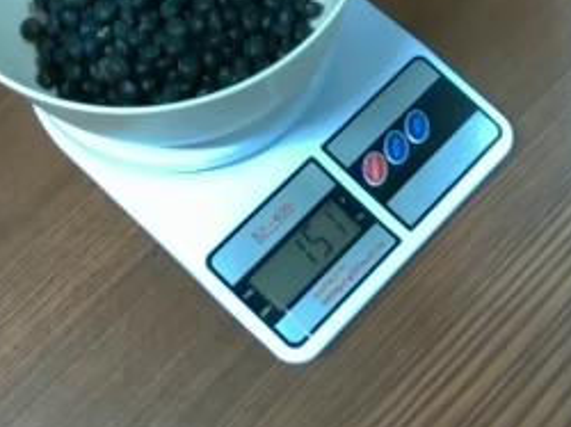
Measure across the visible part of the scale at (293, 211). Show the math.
Physical size ≈ 14.9 cm
Opposite edges: (165, 247), (387, 19)
Size in pixels = √((387 - 165)² + (247 - 19)²) = 318 px
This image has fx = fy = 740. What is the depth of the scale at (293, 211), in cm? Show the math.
Distance = focal length · physical size / size in pixels = 740 · 14.9 / 318 = 34.7 cm
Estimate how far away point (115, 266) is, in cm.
33.9
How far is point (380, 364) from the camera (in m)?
0.328
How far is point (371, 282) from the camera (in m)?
0.322
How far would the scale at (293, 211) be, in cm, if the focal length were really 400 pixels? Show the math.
Distance = focal length · physical size / size in pixels = 400 · 14.9 / 318 = 18.7 cm
